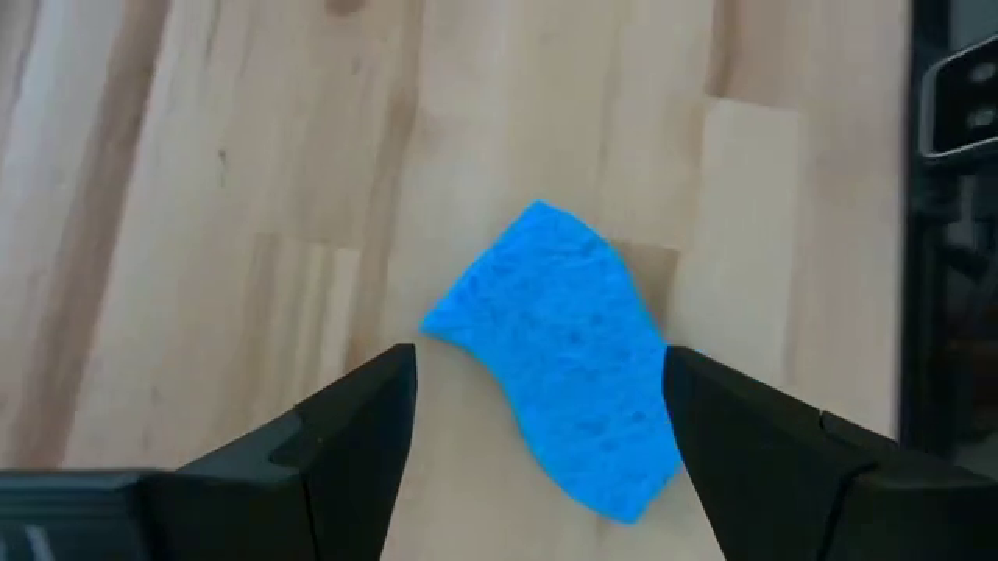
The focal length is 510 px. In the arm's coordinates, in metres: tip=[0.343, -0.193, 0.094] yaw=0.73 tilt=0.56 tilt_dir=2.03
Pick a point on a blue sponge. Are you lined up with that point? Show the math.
Blue sponge: at (541, 310)
Where the gripper would land: (498, 377)
Offset right in the picture ≈ 0.016 m
Offset up in the picture ≈ 0.024 m
Picture right, in the arm's axes = (cos(yaw), sin(yaw)) = (cos(0.73), sin(0.73)) = (0.745, 0.667)
Picture up, in the arm's axes = (-sin(yaw), cos(yaw)) = (-0.667, 0.745)
Move = offset right * picture right + offset up * picture up = 0.016 * (0.745, 0.667) + 0.024 * (-0.667, 0.745) = (-0.004, 0.029) m
Target = tip + move = (0.343, -0.193) + (-0.004, 0.029) = (0.339, -0.164) m
Distance to move = sqrt((-0.004)^2 + 0.029^2) = 0.029 m
Lined up (within 0.02 m)? 0.029 >= 0.02, so no
